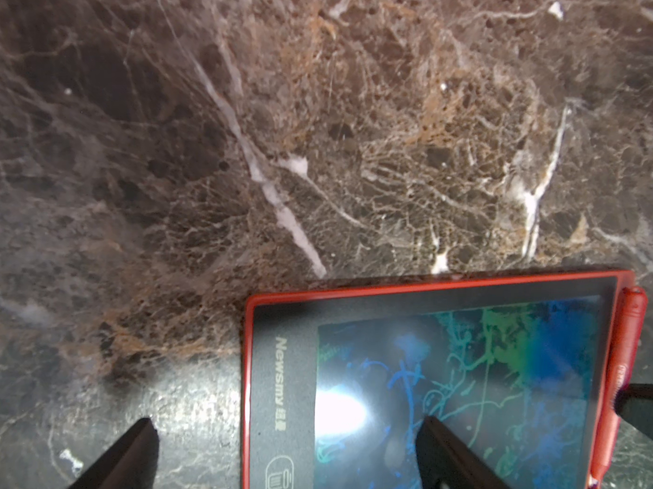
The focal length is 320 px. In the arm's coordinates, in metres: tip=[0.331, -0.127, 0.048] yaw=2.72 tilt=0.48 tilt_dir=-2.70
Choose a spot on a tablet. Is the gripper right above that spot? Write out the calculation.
Tablet: pixel (485, 354)
Spot straight below the gripper: (264, 390)
Error right in the picture ≈ 0.109 m
Error up in the picture ≈ -0.001 m
Picture right, in the arm's axes = (cos(yaw), sin(yaw)) = (cos(2.72), sin(2.72)) = (-0.912, 0.409)
Picture up, in the arm's axes = (-sin(yaw), cos(yaw)) = (-0.409, -0.912)
Move = error right × picture right + error up × picture up = 0.109 × (-0.912, 0.409) + (-0.001) × (-0.409, -0.912) = (-0.099, 0.045) m
Goal = tip + move = (0.331, -0.127) + (-0.099, 0.045) = (0.232, -0.082) m
Distance to move = √((-0.099)² + 0.045²) = 0.109 m
Lined up (within 0.02 m)? 0.109 ≥ 0.02, so no
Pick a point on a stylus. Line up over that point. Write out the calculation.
Stylus: pixel (630, 322)
Spot straight below the gripper: (264, 390)
Error right in the picture ≈ 0.200 m
Error up in the picture ≈ 0.008 m
Picture right, in the arm's axes = (cos(yaw), sin(yaw)) = (cos(2.72), sin(2.72)) = (-0.912, 0.409)
Picture up, in the arm's axes = (-sin(yaw), cos(yaw)) = (-0.409, -0.912)
Move = error right × picture right + error up × picture up = 0.200 × (-0.912, 0.409) + 0.008 × (-0.409, -0.912) = (-0.186, 0.075) m
Goal = tip + move = (0.331, -0.127) + (-0.186, 0.075) = (0.145, -0.052) m
Distance to move = √((-0.186)² + 0.075²) = 0.201 m
Lined up already (within 0.02 m)? 0.201 ≥ 0.02, so no
